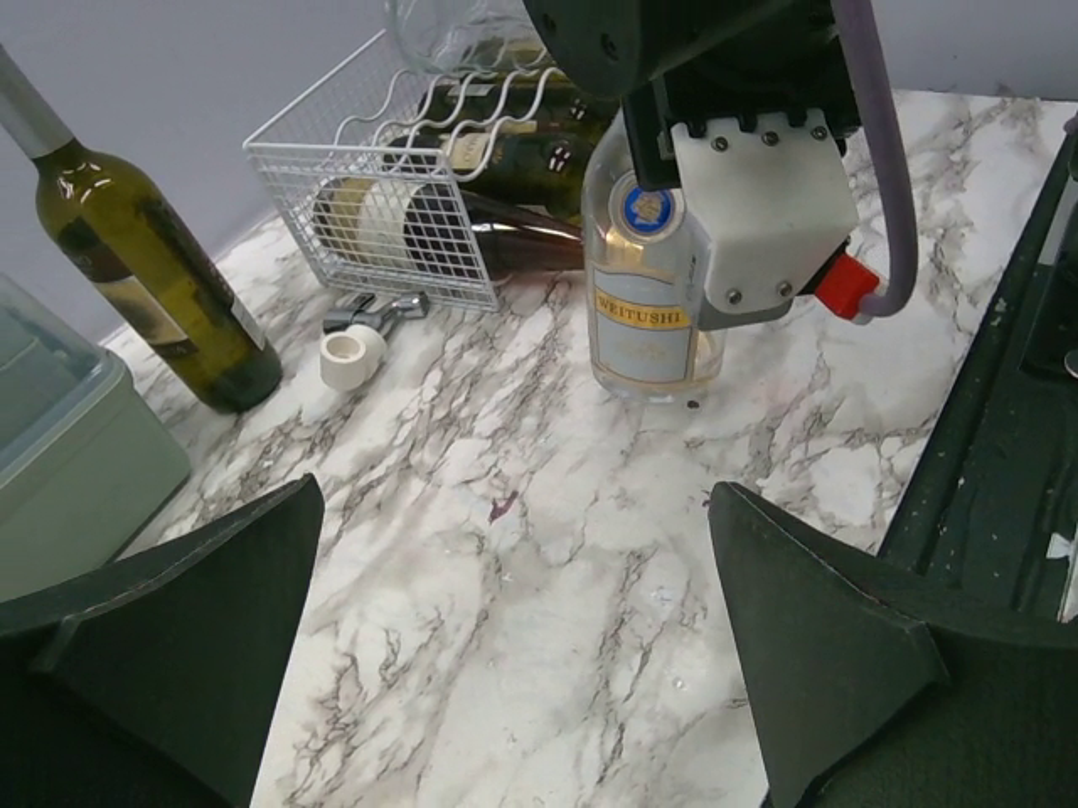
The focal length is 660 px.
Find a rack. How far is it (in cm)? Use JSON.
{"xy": [373, 209], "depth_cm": 56.4}
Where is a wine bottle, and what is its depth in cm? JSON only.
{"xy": [103, 211], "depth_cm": 41.7}
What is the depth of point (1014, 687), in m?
0.05
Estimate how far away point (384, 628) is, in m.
0.39
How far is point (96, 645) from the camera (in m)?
0.07
